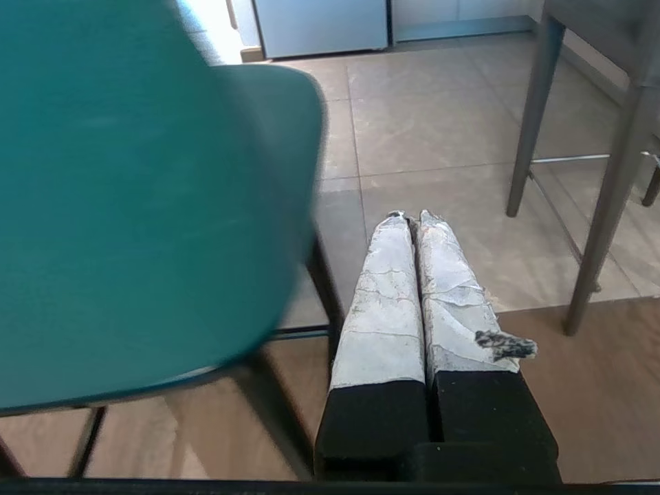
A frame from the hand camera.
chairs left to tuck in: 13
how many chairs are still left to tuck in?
there are 13 chairs left to tuck in.
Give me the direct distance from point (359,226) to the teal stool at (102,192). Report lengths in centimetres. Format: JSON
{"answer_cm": 112}
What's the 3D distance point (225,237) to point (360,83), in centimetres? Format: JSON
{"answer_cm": 198}
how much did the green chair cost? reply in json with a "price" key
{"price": "can't tell from the photo"}
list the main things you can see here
green chair, grey stool, gripper fingers, tiled and wooden floor
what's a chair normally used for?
it's normally used for sitting on.
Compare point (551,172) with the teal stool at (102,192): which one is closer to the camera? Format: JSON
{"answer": "teal stool at (102,192)"}
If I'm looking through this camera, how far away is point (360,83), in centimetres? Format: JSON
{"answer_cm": 205}
